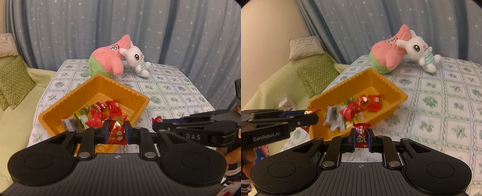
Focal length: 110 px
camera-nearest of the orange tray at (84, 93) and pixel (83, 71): The orange tray at (84, 93)
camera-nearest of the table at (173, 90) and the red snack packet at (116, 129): The red snack packet
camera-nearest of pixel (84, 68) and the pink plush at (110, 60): The pink plush at (110, 60)
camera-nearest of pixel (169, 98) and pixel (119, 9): Pixel (169, 98)
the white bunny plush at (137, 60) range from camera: 19.4 in
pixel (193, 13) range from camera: 19.0 in
